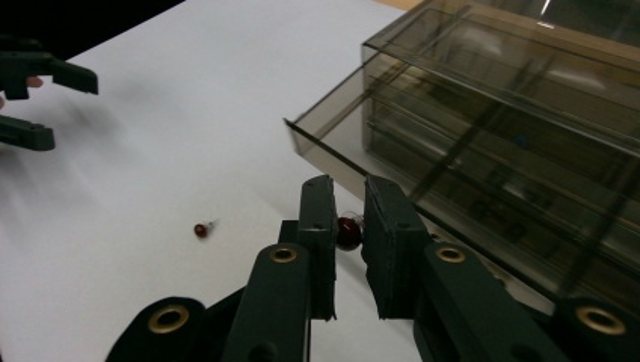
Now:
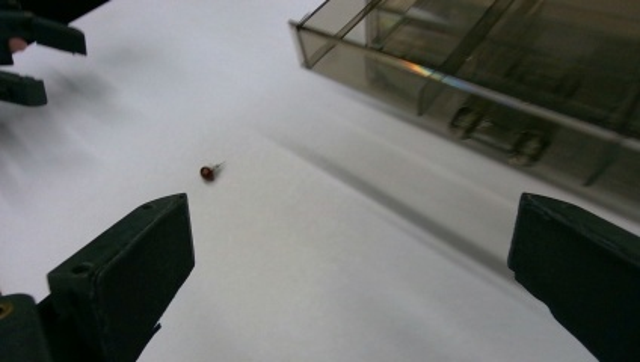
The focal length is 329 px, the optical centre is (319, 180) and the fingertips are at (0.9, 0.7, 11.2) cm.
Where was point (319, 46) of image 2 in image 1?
[308, 144]
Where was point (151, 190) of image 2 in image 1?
[147, 239]
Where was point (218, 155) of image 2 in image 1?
[213, 210]
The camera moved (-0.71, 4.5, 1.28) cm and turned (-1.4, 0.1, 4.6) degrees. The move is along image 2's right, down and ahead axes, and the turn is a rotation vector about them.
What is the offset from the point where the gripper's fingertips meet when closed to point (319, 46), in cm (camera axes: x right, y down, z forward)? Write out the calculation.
Same point in image 1: (308, 144)
Lens distortion: small
With the camera's turn undone = (308, 144) rotated by (1.4, -0.1, -4.6) degrees = (304, 137)
Parallax in y = 137 - 46 = 91 px
Pixels from centre = 137 - 180 = -43 px
Depth = (focal length * move down - pixels from centre * move ahead) / parallax = (329 * 4.5 - (-43) * 1.28) / 91 = (1480.5 - (-55.04)) / 91 = 1535.54 / 91 = 16.9 cm
Right of the camera = (x - centre x) * depth / focal length = (319 - 319) * 16.9 / 329 = 0.0 cm
Down from the camera = (y - centre y) * depth / focal length = (46 - 180) * 16.9 / 329 = -6.9 cm
Offset = (right, down, depth) - fingertips = (0.0, -6.9, 16.9) - (0.9, 0.7, 11.2) = (-0.9, -7.6, 5.7) cm
Between the fingers? no
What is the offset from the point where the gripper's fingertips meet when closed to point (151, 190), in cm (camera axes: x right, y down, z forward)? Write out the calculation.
Same point in image 1: (147, 239)
Lens distortion: small
With the camera's turn undone = (147, 239) rotated by (1.4, -0.1, -4.6) degrees = (152, 244)
Parallax in y = 244 - 190 = 54 px
Pixels from centre = 244 - 180 = 64 px
Depth = (focal length * move down - pixels from centre * move ahead) / parallax = (329 * 4.5 - 64 * 1.28) / 54 = (1480.5 - 81.92) / 54 = 1398.58 / 54 = 25.9 cm
Right of the camera = (x - centre x) * depth / focal length = (151 - 319) * 25.9 / 329 = -13.2 cm
Down from the camera = (y - centre y) * depth / focal length = (190 - 180) * 25.9 / 329 = 0.8 cm
Offset = (right, down, depth) - fingertips = (-13.2, 0.8, 25.9) - (0.9, 0.7, 11.2) = (-14.1, 0.1, 14.7) cm
Between the fingers? no
